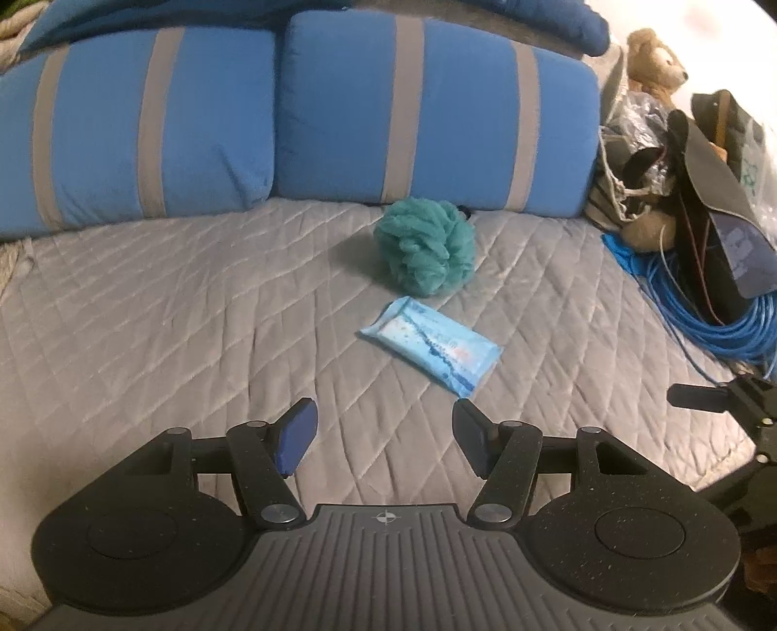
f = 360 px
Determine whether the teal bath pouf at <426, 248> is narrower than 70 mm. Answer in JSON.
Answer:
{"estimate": false}
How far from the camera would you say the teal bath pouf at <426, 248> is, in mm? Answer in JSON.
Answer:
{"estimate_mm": 393}
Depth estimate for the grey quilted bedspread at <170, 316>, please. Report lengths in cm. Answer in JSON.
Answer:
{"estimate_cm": 34.3}
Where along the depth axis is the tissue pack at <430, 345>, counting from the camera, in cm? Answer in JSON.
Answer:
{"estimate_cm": 34.4}
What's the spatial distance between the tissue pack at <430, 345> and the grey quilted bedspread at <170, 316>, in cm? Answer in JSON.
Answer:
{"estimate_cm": 27.8}
